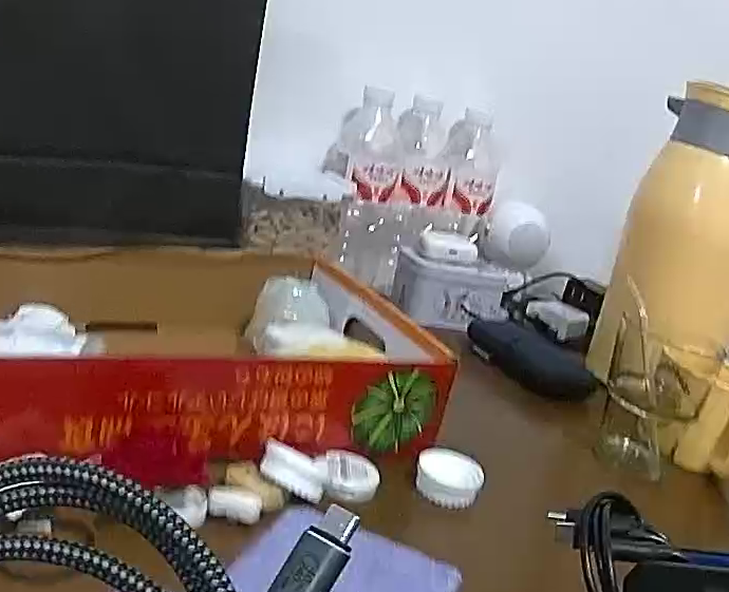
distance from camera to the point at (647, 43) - 0.955 m
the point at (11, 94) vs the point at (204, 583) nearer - the point at (204, 583)
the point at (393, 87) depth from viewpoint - 0.853 m
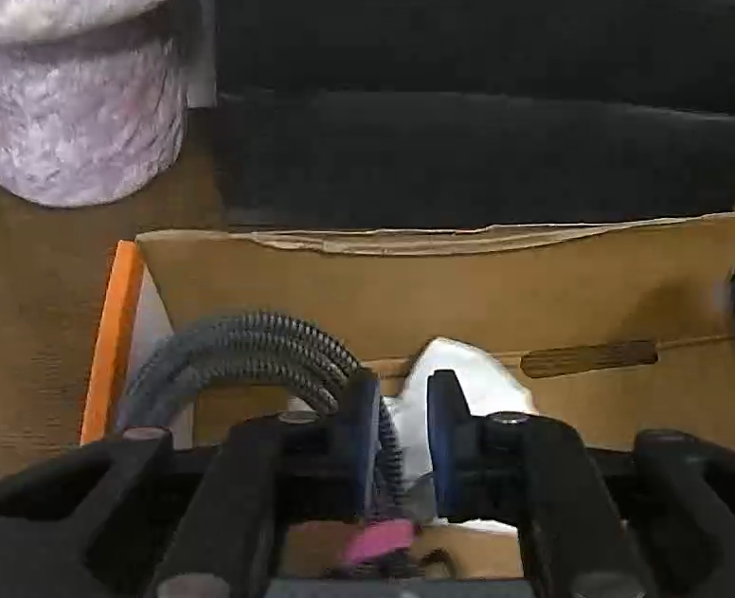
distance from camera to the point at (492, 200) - 0.319 m
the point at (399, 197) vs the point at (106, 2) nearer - the point at (106, 2)
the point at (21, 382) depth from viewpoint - 0.246 m
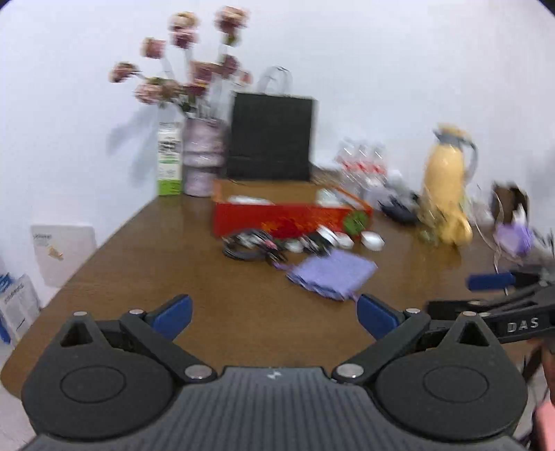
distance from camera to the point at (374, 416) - 0.042 m
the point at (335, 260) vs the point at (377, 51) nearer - the point at (335, 260)
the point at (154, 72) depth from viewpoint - 0.696 m
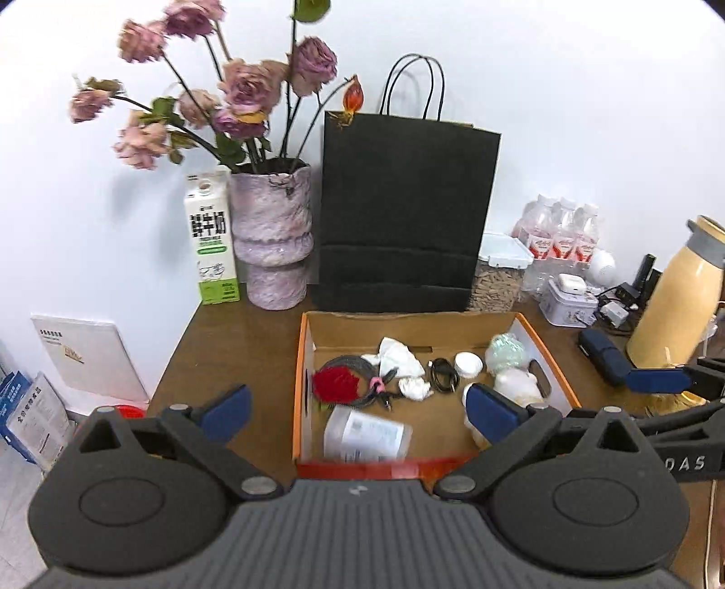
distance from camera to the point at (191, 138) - 0.370 m
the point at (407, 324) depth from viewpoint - 0.483 m
